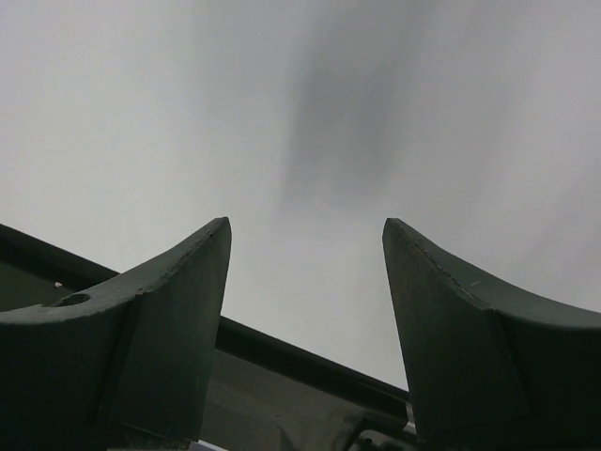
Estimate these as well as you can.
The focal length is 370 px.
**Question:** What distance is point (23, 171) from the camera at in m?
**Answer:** 0.270 meters

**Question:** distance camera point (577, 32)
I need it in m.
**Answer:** 0.202 meters

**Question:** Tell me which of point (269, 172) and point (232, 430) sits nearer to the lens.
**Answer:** Point (269, 172)

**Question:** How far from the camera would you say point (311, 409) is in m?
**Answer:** 0.290 meters

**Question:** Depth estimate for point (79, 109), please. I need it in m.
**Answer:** 0.251 meters

